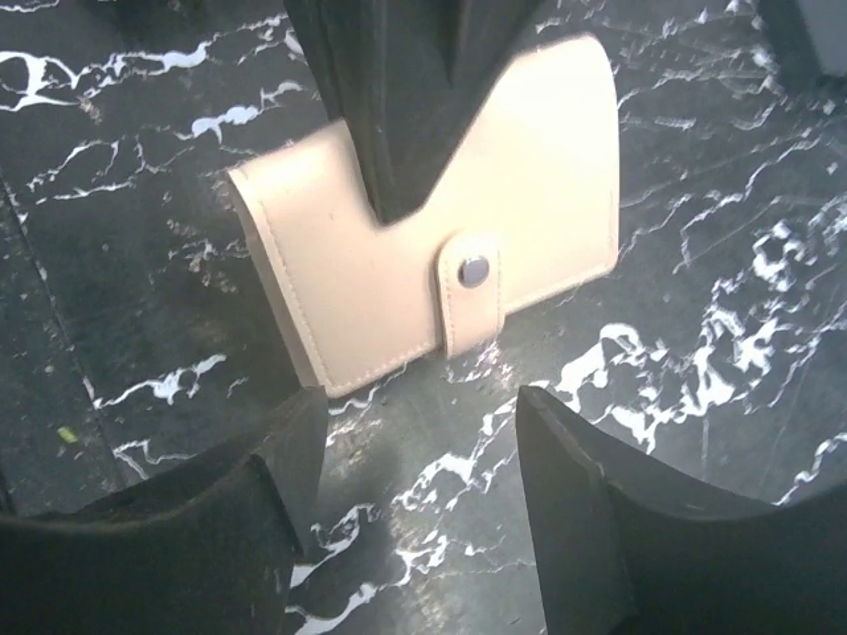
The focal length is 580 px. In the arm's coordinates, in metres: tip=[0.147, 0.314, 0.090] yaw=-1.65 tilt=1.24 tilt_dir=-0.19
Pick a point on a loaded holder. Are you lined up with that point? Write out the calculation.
Loaded holder: pixel (303, 278)
Spot straight below the gripper: (348, 435)
Gap right in the image ≈ -0.026 m
Gap up in the image ≈ 0.024 m
Image right, in the arm's axes = (cos(yaw), sin(yaw)) = (cos(-1.65), sin(-1.65)) = (-0.079, -0.997)
Image up, in the arm's axes = (-sin(yaw), cos(yaw)) = (0.997, -0.079)
Move = gap right * image right + gap up * image up = -0.026 * (-0.079, -0.997) + 0.024 * (0.997, -0.079) = (0.026, 0.024) m
New position = tip + move = (0.147, 0.314) + (0.026, 0.024) = (0.173, 0.338) m
Distance to move = sqrt(0.026^2 + 0.024^2) = 0.035 m
Lined up (within 0.02 m)? 0.035 >= 0.02, so no
